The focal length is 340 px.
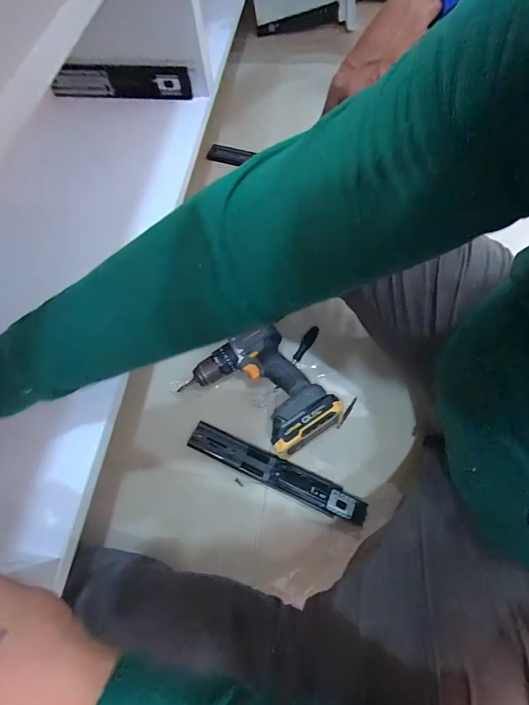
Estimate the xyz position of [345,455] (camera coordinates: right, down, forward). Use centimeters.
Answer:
(13.0, 16.6, 54.9)

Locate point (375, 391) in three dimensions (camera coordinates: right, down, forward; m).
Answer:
(0.186, 0.066, 0.571)

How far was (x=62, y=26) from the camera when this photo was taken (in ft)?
2.57

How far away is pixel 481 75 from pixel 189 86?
1.853 feet

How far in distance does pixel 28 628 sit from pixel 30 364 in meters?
0.19

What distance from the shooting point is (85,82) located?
0.59 metres

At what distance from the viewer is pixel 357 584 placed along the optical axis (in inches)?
12.81

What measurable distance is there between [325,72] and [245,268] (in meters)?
1.05

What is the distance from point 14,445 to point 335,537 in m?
0.43

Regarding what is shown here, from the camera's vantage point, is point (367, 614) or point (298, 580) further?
point (298, 580)

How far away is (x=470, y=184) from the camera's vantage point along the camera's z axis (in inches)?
8.30

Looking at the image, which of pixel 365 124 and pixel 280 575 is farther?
pixel 280 575

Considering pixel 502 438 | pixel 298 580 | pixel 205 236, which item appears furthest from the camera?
pixel 298 580

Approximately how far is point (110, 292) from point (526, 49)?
0.950 ft

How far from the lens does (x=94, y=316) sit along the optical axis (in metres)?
0.28

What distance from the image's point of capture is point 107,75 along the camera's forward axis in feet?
1.88

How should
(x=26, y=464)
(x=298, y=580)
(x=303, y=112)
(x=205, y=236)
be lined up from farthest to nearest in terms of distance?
(x=303, y=112) > (x=298, y=580) > (x=26, y=464) > (x=205, y=236)

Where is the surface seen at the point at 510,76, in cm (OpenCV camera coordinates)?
(12.0, -13.5, 16.6)

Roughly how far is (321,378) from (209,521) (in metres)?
0.29

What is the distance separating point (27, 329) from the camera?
11.32 inches

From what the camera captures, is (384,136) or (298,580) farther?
(298,580)

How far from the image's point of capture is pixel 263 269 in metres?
0.26

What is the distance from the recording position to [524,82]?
0.551 feet
